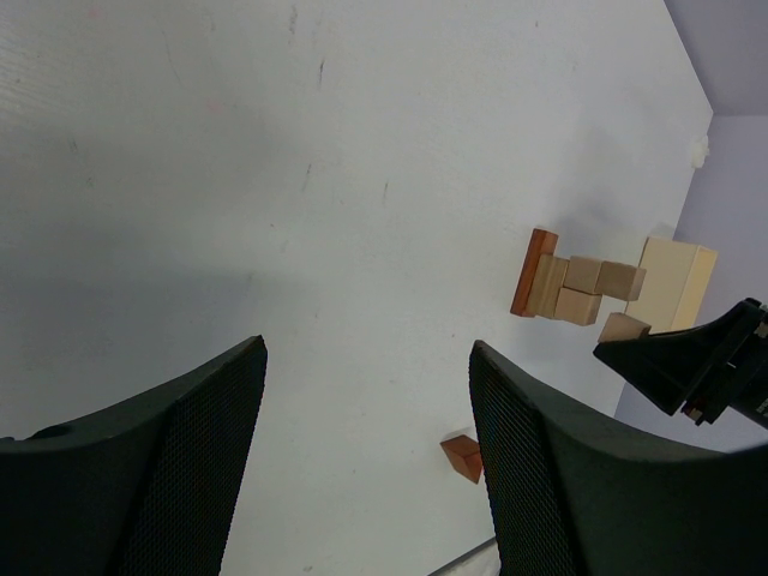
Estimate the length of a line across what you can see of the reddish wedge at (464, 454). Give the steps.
Real size ≈ 5.0 cm
Endpoints: (454, 436), (479, 479)
Size in pixels = √((479 − 454)² + (479 − 436)²) = 50 px
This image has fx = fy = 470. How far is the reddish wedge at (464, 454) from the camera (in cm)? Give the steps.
Distance = focal length × real size / size in pixels = 470 × 5.0 / 50 = 47.0 cm
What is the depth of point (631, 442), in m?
0.071
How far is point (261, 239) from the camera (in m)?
0.259
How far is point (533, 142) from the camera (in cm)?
42.6
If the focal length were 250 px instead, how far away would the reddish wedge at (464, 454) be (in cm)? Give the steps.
Distance = focal length × real size / size in pixels = 250 × 5.0 / 50 = 25.0 cm
